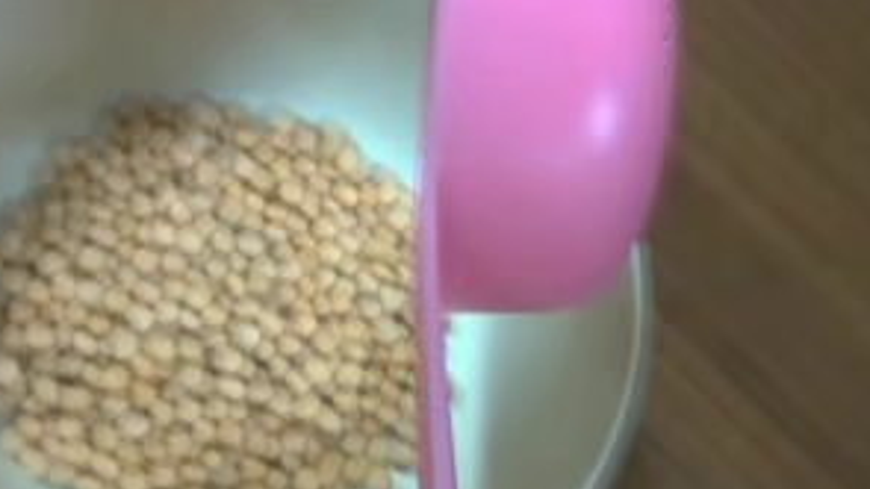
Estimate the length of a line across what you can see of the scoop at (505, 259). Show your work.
Actual span ≈ 2.6 cm
Edges: (420, 254), (620, 268)
Span in pixels = √((620 - 420)² + (268 - 254)²) = 200 px
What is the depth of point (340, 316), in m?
0.250
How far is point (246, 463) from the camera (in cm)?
23.8
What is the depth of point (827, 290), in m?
0.359
